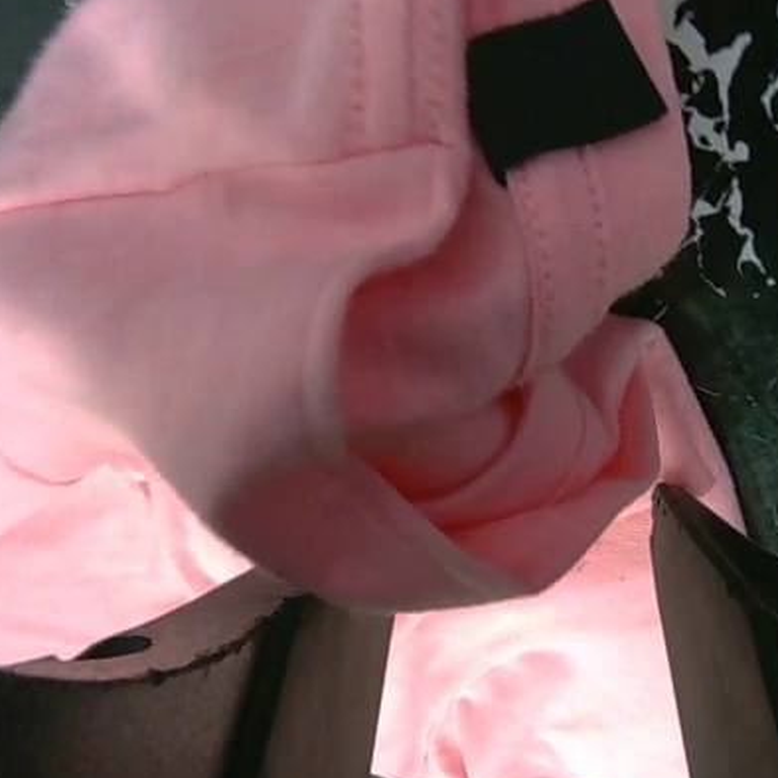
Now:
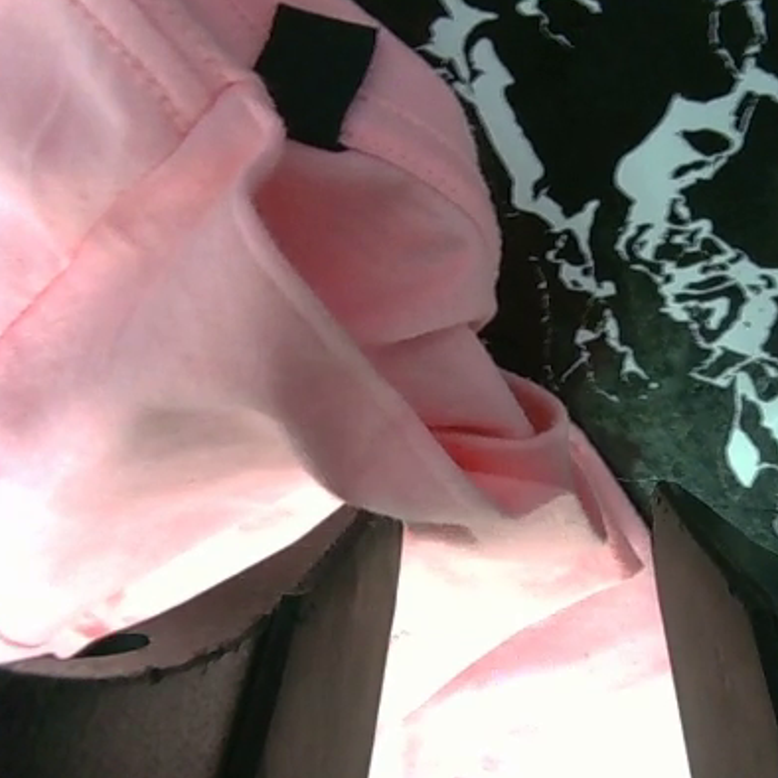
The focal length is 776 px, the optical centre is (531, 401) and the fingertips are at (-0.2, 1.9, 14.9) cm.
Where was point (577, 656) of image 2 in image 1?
[622, 585]
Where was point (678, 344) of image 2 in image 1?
out of view
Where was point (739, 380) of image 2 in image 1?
out of view
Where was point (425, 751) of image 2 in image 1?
[438, 663]
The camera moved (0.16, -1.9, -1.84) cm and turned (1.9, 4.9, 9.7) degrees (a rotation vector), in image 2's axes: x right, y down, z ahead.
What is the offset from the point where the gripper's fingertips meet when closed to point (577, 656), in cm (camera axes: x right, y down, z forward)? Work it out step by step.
Same point in image 1: (622, 585)
Lens distortion: small
Corrected for the turn = (622, 585) rotated by (-1.9, -4.9, -9.7) degrees = (588, 598)
Disparity in y = 598 - 656 = -58 px
Pixels from centre = 598 - 401 = 197 px
Depth = (focal length * move down - pixels from centre * move ahead) / disparity = (776 * (-1.9) - 197 * (-1.84)) / (-58) = (-1474.4 - (-362.48)) / (-58) = -1111.92 / (-58) = 19.2 cm
Right of the camera = (x - centre x) * depth / focal length = (577 - 531) * 19.2 / 776 = 1.1 cm
Down from the camera = (y - centre y) * depth / focal length = (656 - 401) * 19.2 / 776 = 6.3 cm
Offset = (right, down, depth) - fingertips = (1.1, 6.3, 19.2) - (-0.2, 1.9, 14.9) = (1.3, 4.4, 4.3) cm
Between the fingers? no
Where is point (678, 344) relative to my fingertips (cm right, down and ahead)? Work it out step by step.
Same point in image 1: out of view, so can't triangulate
Estimated depth: about 15.1 cm
Right of the camera = (x - centre x) * depth / focal length = (678 - 531) * 15.1 / 776 = 2.9 cm
Down from the camera = (y - centre y) * depth / focal length = (344 - 401) * 15.1 / 776 = -1.1 cm
Offset = (right, down, depth) - fingertips = (2.9, -1.1, 15.1) - (-0.2, 1.9, 14.9) = (3.1, -3.0, 0.2) cm
Between the fingers? no
